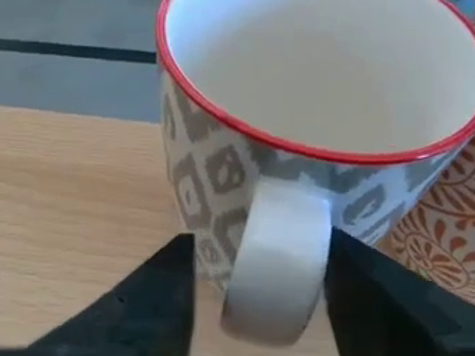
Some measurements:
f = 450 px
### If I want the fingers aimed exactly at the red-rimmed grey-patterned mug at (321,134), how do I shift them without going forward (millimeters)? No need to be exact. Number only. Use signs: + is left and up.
-23, 18

